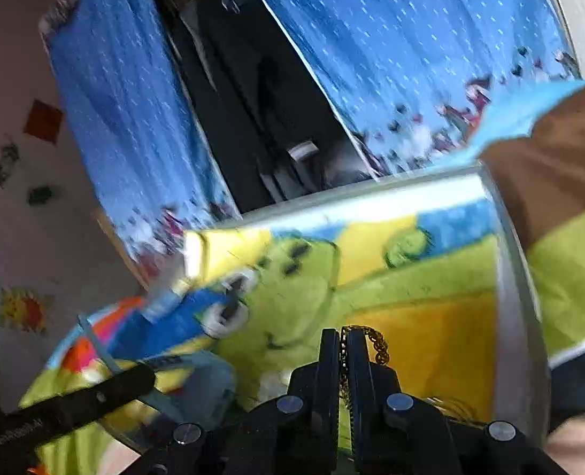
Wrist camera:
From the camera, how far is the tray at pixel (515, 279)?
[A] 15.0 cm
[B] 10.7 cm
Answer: [A]
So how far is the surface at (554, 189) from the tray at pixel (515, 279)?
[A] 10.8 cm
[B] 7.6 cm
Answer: [A]
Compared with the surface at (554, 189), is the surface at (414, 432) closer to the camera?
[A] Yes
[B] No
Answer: [A]
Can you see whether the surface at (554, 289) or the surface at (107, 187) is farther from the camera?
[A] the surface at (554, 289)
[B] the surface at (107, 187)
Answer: [B]
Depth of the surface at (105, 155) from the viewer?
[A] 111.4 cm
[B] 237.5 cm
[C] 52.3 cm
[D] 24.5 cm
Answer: [A]
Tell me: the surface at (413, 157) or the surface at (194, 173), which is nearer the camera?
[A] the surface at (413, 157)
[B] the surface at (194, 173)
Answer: [A]
